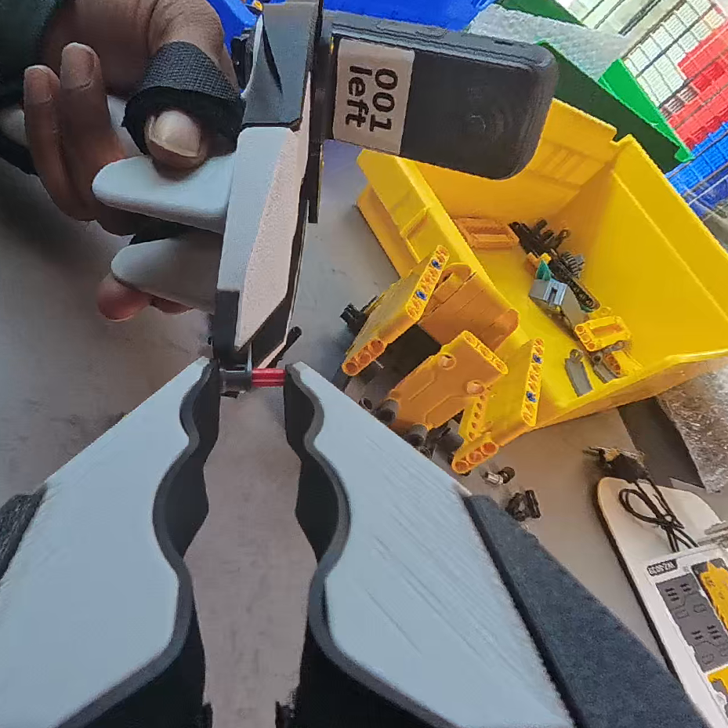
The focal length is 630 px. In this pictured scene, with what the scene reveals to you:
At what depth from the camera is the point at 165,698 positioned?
0.063 meters

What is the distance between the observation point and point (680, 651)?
375 mm

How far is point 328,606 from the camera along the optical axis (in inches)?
2.93

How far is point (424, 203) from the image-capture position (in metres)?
0.388

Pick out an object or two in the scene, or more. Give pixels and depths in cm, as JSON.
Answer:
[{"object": "red pin", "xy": [261, 376], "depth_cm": 15.5}]

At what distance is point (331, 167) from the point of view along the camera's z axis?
45.6 centimetres

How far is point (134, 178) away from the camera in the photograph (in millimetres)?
175

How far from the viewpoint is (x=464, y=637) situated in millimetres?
73

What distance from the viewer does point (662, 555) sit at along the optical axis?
1.399 ft
